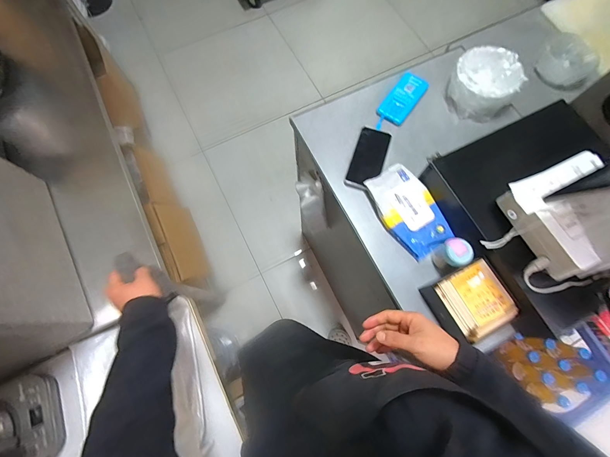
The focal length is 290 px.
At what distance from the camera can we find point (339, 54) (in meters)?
1.629

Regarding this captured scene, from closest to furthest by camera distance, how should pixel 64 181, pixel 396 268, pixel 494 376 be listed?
1. pixel 494 376
2. pixel 396 268
3. pixel 64 181

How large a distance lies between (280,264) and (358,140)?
913 millimetres

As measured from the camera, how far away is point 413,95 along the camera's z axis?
2.260 feet

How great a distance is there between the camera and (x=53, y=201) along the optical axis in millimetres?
743

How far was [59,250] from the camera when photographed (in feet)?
2.203

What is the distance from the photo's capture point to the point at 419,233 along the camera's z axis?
593 mm

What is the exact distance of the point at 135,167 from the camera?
3.545 feet

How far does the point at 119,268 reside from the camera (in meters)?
0.538

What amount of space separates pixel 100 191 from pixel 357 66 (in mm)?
1416

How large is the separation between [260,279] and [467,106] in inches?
42.62

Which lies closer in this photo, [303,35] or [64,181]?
[64,181]

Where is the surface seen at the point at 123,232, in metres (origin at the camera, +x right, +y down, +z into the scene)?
(-0.497, 0.012, 0.800)

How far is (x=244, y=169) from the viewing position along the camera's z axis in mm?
1550

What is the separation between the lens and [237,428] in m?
0.653

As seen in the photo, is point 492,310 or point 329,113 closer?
point 492,310

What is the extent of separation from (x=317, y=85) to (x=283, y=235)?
90.5 centimetres

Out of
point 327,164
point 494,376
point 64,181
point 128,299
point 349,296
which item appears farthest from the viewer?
point 349,296

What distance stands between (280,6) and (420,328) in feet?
6.377

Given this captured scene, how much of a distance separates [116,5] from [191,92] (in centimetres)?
64.9

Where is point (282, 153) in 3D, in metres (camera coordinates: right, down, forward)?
(-0.116, -0.392, 1.530)

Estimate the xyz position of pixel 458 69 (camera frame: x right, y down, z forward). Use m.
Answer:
(0.342, -0.352, 0.650)

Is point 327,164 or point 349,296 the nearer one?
point 327,164
